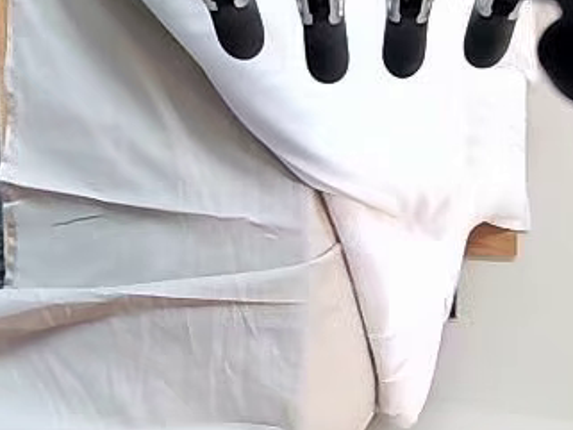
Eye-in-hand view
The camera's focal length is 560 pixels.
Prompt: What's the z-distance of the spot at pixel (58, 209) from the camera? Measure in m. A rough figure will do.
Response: 0.51 m, roughly.

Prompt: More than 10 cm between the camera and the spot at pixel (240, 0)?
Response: yes

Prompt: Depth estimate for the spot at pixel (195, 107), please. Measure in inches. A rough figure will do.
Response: That's 18 in.

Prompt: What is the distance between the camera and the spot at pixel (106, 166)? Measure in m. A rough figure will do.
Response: The spot at pixel (106, 166) sits about 0.49 m away.

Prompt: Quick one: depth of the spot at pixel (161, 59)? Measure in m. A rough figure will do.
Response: Close to 0.45 m.

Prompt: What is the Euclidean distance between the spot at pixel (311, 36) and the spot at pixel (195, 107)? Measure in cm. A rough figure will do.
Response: It's about 29 cm.

